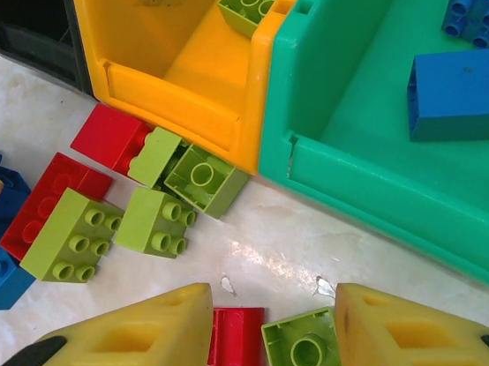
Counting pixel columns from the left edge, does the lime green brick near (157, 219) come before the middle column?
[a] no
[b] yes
b

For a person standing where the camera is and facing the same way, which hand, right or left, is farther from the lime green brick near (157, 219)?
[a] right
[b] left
a

